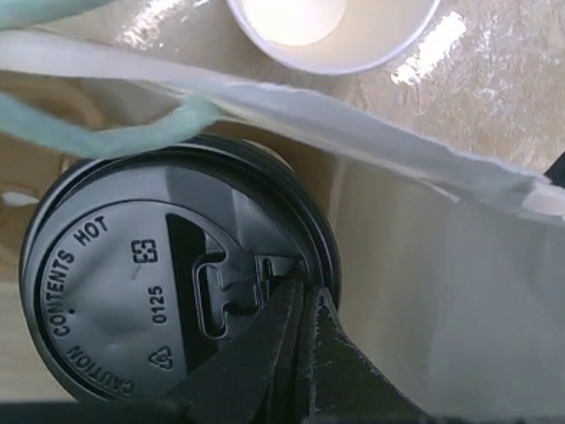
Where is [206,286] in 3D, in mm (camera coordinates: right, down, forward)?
(-19, 19, 146)

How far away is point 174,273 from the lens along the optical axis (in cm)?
14.5

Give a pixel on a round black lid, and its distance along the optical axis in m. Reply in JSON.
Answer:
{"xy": [147, 280], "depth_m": 0.146}

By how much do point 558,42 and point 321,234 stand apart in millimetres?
272

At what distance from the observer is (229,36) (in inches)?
12.34

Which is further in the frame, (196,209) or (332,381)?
(196,209)

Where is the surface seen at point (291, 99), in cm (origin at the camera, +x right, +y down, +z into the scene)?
(0.1, -1.4, 6.8)

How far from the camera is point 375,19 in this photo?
265 millimetres

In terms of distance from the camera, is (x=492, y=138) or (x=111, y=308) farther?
(x=492, y=138)

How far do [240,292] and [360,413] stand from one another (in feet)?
0.38

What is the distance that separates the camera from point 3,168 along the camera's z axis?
1.038 ft

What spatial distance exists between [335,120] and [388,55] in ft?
0.53

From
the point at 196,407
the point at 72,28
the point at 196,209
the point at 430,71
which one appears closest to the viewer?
the point at 196,407

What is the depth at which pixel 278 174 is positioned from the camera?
15.1 centimetres

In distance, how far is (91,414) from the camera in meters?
0.03

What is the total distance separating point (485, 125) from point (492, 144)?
0.01 metres

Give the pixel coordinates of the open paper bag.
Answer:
(513, 280)

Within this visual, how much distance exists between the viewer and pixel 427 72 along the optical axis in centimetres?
33.1

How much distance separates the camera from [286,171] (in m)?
0.15
